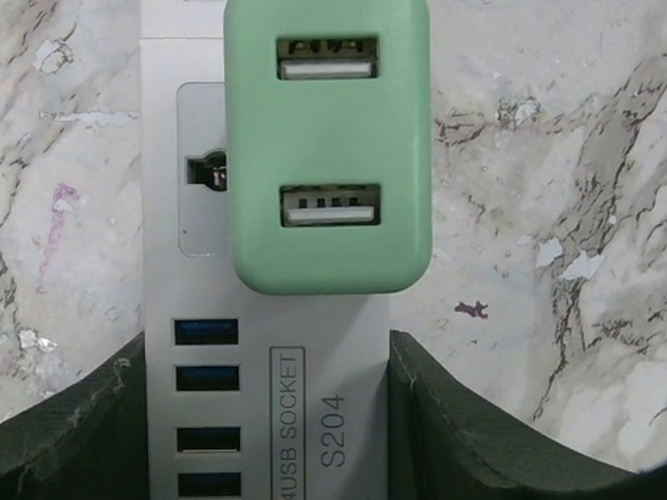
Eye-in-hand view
How far is it from the power strip at pixel (325,469) over to the green plug at pixel (327,132)?
About 70 millimeters, straight-line.

please estimate depth for the power strip at pixel (325,469)
That's 122 millimeters.

Tell me: the surface at (637,272) or the green plug at pixel (327,132), which is nearer the camera?
The green plug at pixel (327,132), it seems.

The surface at (631,63) — depth?
Its depth is about 172 millimeters.

